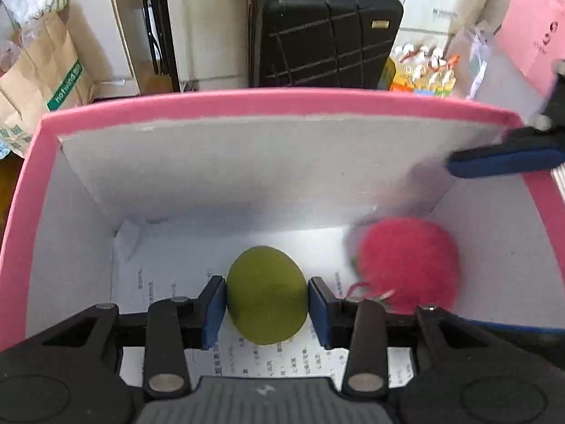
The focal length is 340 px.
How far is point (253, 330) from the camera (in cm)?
15.1
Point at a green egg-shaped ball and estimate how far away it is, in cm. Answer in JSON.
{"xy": [265, 285], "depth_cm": 14.9}
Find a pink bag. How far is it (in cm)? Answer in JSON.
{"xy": [533, 37], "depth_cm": 61.5}
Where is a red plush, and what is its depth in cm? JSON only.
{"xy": [407, 256], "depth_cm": 16.9}
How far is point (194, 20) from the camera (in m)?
0.809
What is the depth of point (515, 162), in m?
0.103
